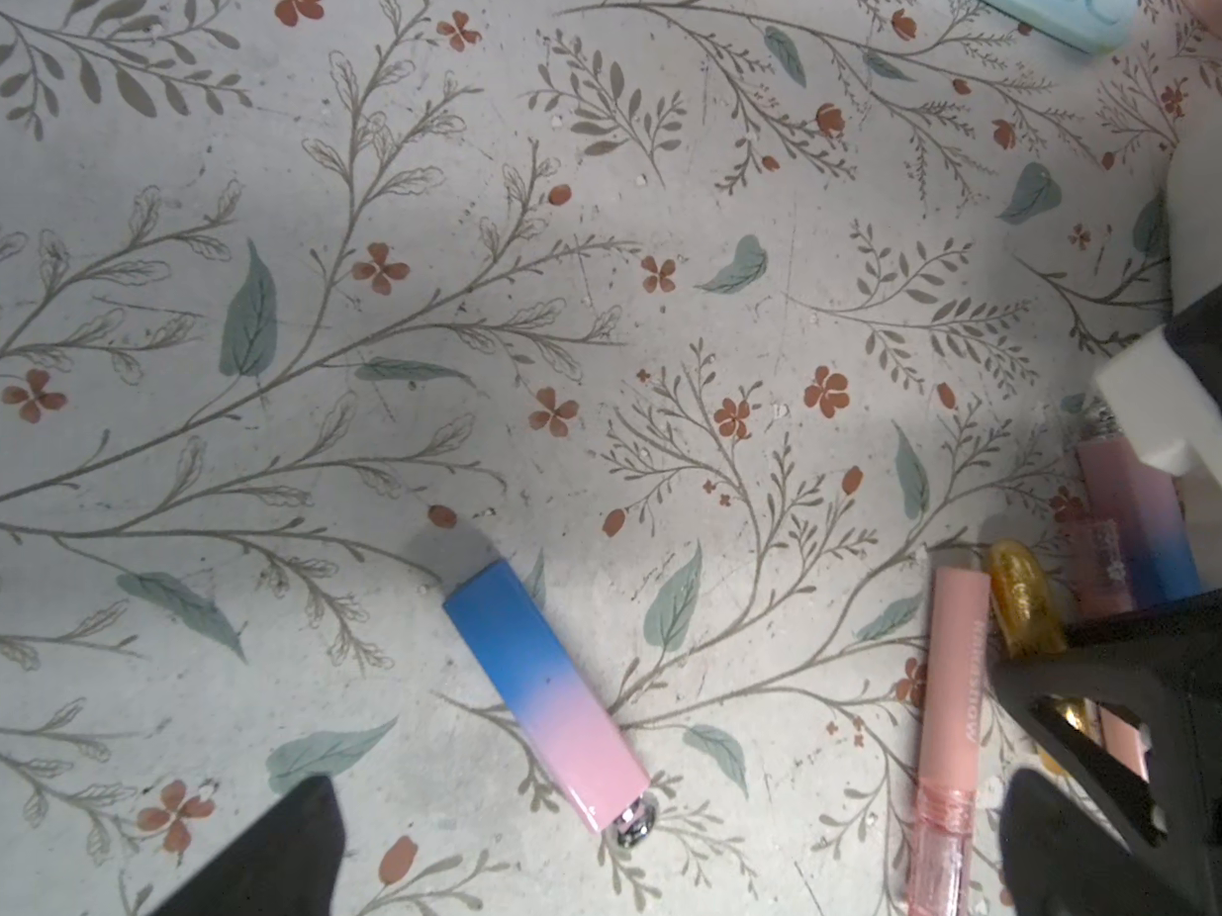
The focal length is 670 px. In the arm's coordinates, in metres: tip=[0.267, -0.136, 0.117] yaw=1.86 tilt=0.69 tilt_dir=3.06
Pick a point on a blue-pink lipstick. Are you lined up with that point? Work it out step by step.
Blue-pink lipstick: pixel (544, 693)
Going straight down, the gripper lands at: (573, 690)
Gap right in the image: about -0.008 m
Gap up in the image: about -0.001 m
Image right, in the arm's axes = (cos(yaw), sin(yaw)) = (cos(1.86), sin(1.86)) = (-0.285, 0.958)
Image up, in the arm's axes = (-sin(yaw), cos(yaw)) = (-0.958, -0.285)
Move = gap right * image right + gap up * image up = -0.008 * (-0.285, 0.958) + (-0.001) * (-0.958, -0.285) = (0.003, -0.007) m
New position = tip + move = (0.267, -0.136) + (0.003, -0.007) = (0.270, -0.143) m
Length of the move = sqrt(0.003^2 + (-0.007)^2) = 0.008 m
Lined up (within 0.02 m)? 0.008 < 0.02, so yes
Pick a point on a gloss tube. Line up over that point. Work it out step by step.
Gloss tube: pixel (950, 751)
Going straight down, the gripper lands at: (573, 690)
Gap right in the image: about 0.120 m
Gap up in the image: about -0.025 m
Image right, in the arm's axes = (cos(yaw), sin(yaw)) = (cos(1.86), sin(1.86)) = (-0.285, 0.958)
Image up, in the arm's axes = (-sin(yaw), cos(yaw)) = (-0.958, -0.285)
Move = gap right * image right + gap up * image up = 0.120 * (-0.285, 0.958) + (-0.025) * (-0.958, -0.285) = (-0.010, 0.122) m
New position = tip + move = (0.267, -0.136) + (-0.010, 0.122) = (0.257, -0.014) m
Length of the move = sqrt((-0.010)^2 + 0.122^2) = 0.122 m
Already lined up (within 0.02 m)? 0.122 >= 0.02, so no
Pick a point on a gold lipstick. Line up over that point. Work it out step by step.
Gold lipstick: pixel (1017, 595)
Going straight down, the gripper lands at: (573, 690)
Gap right in the image: about 0.147 m
Gap up in the image: about 0.019 m
Image right, in the arm's axes = (cos(yaw), sin(yaw)) = (cos(1.86), sin(1.86)) = (-0.285, 0.958)
Image up, in the arm's axes = (-sin(yaw), cos(yaw)) = (-0.958, -0.285)
Move = gap right * image right + gap up * image up = 0.147 * (-0.285, 0.958) + 0.019 * (-0.958, -0.285) = (-0.060, 0.135) m
New position = tip + move = (0.267, -0.136) + (-0.060, 0.135) = (0.207, -0.001) m
Length of the move = sqrt((-0.060)^2 + 0.135^2) = 0.148 m
Already lined up (within 0.02 m)? 0.148 >= 0.02, so no
